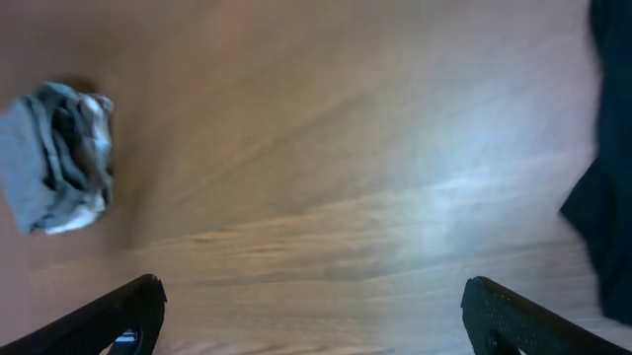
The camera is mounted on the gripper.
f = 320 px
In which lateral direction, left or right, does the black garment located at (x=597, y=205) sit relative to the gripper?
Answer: right
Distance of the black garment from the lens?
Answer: 25.2 cm
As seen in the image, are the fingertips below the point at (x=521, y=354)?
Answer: no
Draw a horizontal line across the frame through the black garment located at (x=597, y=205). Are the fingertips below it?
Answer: yes
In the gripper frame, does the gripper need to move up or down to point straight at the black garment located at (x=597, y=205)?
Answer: down
